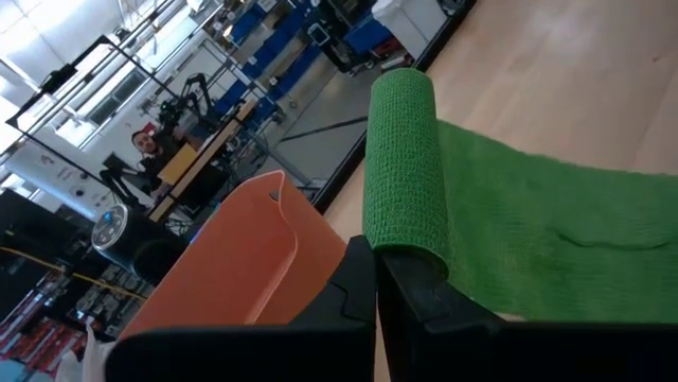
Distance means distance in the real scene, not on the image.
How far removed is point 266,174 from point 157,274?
62.3 cm

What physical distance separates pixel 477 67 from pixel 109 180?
3199 millimetres

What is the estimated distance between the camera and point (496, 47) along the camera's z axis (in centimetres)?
45.6

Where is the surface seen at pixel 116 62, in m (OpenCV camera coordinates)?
(-2.627, -1.537, 3.958)

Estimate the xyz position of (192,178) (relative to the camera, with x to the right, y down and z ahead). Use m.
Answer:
(-0.961, -0.098, 2.207)

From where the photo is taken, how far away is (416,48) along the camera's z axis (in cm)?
268.0

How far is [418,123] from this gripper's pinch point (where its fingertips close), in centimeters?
5.1

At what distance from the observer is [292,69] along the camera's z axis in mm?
5286

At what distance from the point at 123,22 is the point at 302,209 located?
5.351m

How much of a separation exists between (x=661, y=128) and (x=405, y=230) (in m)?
0.233

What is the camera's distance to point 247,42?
5.117m

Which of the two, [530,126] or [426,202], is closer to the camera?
[426,202]

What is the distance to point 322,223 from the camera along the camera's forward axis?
33.3cm

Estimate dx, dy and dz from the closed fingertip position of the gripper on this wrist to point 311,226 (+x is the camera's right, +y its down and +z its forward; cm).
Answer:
(-3.7, 1.1, 20.7)

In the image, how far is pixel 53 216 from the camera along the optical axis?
2.390 meters

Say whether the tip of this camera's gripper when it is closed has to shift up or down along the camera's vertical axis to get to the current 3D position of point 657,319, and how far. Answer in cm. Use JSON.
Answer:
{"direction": "down", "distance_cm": 4.0}

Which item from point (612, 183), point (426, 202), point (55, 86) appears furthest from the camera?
point (55, 86)

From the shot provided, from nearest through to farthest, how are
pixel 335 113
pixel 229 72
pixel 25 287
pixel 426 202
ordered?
pixel 426 202 < pixel 25 287 < pixel 335 113 < pixel 229 72

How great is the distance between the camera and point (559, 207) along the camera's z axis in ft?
0.719

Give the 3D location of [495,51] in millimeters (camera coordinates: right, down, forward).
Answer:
(203, -188, 450)

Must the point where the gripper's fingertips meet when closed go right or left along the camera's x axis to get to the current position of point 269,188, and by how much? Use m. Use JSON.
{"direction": "left", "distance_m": 0.091}

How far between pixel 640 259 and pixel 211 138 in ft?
7.972

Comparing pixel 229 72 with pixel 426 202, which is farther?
pixel 229 72

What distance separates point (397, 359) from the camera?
77 mm

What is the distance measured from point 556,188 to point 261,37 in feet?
18.493

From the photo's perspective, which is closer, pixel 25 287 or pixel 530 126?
pixel 530 126

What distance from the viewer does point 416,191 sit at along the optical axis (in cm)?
10.7
